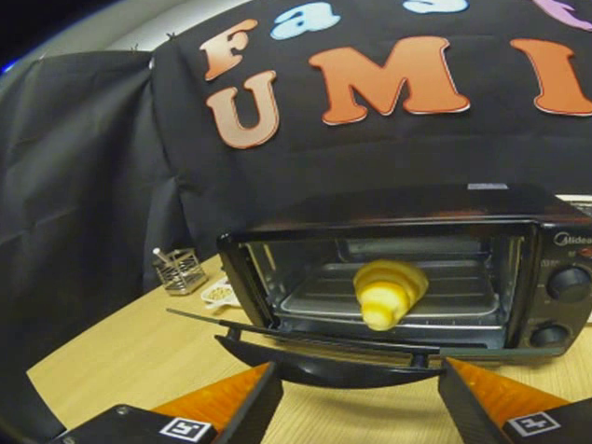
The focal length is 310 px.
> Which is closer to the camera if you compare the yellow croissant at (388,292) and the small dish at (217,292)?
The yellow croissant.
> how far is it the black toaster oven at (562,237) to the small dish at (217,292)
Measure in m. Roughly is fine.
0.61 meters.
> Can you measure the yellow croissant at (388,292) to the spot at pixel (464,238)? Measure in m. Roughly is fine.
0.10 meters.
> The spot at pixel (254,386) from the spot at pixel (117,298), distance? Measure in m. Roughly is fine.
1.09 meters.
